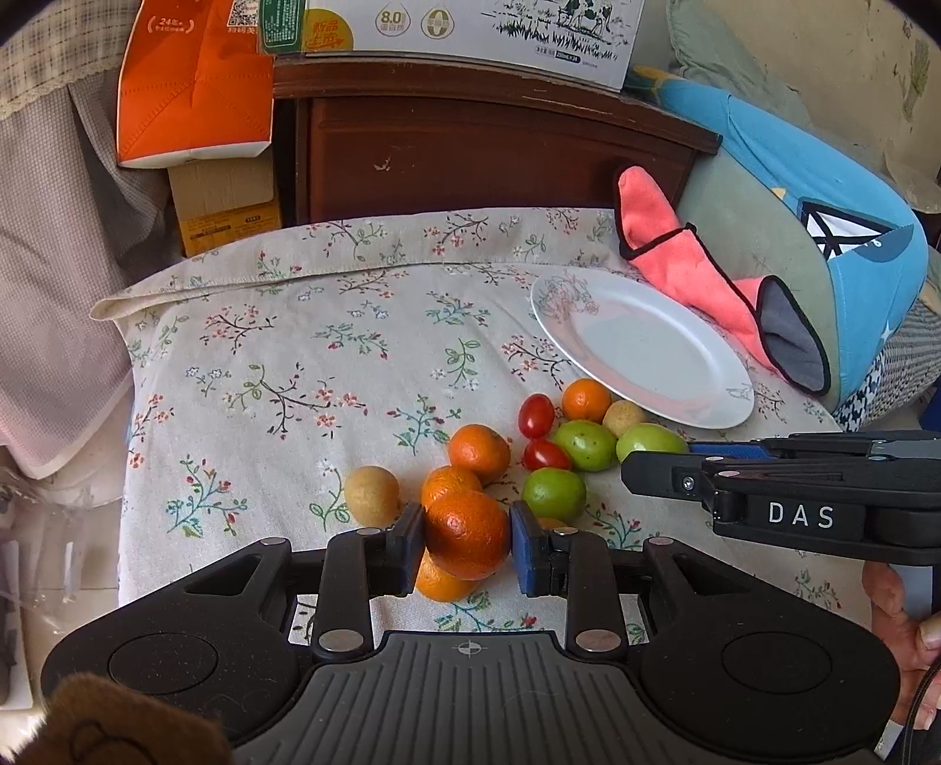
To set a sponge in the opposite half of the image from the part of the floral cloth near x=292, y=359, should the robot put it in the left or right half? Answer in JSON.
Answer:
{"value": "right"}
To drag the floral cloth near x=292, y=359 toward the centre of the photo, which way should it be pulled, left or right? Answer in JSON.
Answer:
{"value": "right"}
